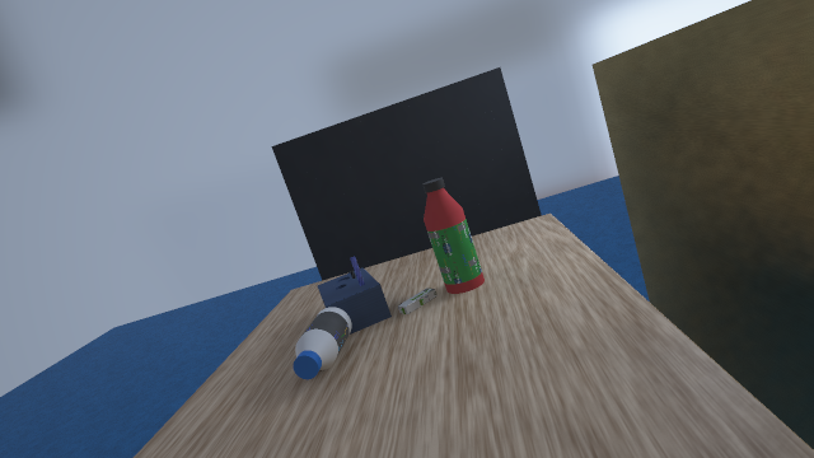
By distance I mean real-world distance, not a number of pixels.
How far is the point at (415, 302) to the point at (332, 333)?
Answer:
14.2 cm
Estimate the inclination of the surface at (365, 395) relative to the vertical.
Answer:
90 deg
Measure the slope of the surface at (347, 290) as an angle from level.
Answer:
0 deg
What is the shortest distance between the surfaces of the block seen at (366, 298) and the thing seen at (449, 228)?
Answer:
9.1 cm
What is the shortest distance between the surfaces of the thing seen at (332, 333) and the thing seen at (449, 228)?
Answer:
14.9 cm
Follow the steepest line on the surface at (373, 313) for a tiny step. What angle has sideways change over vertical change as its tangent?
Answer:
0 deg
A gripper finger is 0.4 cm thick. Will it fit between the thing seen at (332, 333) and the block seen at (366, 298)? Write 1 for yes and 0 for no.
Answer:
1
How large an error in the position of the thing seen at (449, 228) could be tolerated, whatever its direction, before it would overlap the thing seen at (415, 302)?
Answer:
1.6 cm
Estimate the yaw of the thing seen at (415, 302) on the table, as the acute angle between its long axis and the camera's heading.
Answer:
54 deg
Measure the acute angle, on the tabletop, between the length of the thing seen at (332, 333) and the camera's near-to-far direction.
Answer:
11 deg
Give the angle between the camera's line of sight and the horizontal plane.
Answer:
11 deg
